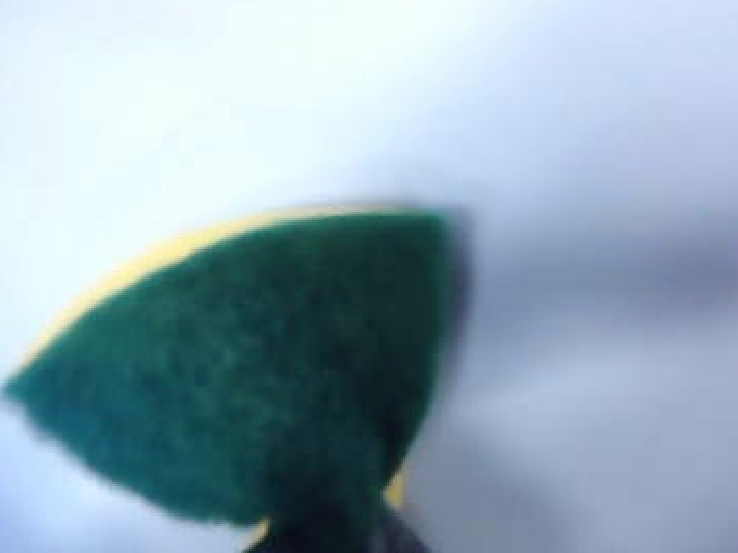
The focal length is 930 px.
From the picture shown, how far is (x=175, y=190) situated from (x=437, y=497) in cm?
8.1

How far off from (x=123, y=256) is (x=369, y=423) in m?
0.074

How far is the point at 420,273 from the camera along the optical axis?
16.0 centimetres

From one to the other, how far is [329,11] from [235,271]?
0.062 metres

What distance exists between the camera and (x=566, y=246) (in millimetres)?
176

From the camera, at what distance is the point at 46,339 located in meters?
0.183

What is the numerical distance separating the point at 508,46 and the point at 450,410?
0.070m

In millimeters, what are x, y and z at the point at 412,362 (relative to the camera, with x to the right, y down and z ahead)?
(7, 14, 153)

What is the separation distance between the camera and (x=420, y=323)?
0.157 meters

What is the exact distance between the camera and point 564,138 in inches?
6.87

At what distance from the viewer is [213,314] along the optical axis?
14.0cm

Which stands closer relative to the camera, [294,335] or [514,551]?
[294,335]

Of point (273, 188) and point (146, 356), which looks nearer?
point (146, 356)

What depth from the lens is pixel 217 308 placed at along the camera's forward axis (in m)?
0.140

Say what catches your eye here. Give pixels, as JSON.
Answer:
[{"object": "plate", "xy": [664, 102]}]

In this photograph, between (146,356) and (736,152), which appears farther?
(736,152)

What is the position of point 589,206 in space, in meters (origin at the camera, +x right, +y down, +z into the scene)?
(0.040, -0.013, 0.174)

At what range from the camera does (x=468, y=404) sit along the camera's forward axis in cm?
18.5
